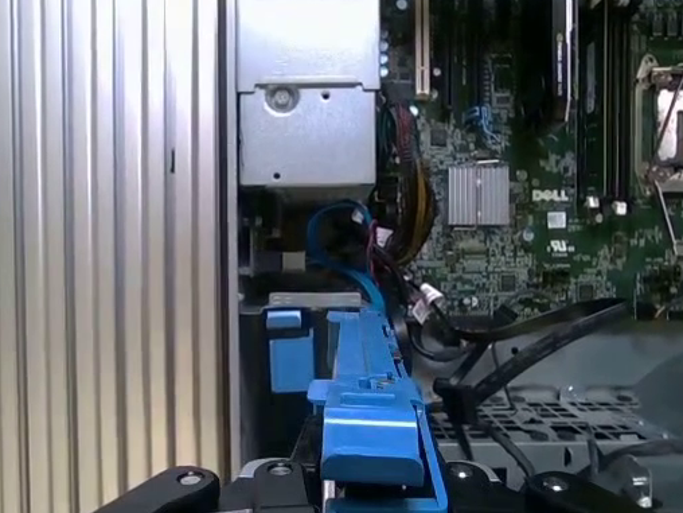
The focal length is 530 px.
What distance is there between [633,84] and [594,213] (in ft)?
0.318

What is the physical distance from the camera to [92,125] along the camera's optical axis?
404 mm

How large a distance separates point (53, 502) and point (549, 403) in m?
0.391

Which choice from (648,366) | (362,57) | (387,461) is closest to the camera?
(387,461)

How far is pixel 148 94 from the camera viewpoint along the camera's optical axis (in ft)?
1.334

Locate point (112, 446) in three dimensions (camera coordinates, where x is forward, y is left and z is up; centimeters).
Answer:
(40.3, 18.0, -14.8)

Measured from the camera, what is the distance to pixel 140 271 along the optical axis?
40.5cm

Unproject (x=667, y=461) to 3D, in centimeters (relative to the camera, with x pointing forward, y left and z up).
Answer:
(31.7, -19.3, -12.1)

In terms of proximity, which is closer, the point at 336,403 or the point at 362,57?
the point at 336,403

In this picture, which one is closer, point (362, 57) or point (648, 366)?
point (362, 57)

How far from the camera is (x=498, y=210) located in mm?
386

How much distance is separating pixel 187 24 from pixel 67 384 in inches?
11.56

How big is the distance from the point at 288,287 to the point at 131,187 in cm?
18.6

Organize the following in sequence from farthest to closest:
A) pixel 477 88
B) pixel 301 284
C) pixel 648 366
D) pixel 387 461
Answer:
pixel 648 366
pixel 477 88
pixel 301 284
pixel 387 461

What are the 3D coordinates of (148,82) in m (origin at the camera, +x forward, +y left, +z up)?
(0.407, 0.149, 0.134)

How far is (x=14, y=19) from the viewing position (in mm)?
401

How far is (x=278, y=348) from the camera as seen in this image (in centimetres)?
25.4

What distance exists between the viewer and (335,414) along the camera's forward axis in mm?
116

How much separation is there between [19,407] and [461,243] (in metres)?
0.364

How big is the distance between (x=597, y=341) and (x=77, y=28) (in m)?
0.466

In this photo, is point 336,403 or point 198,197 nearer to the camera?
point 336,403

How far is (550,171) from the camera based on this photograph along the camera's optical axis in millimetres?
394

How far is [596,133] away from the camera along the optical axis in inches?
14.70
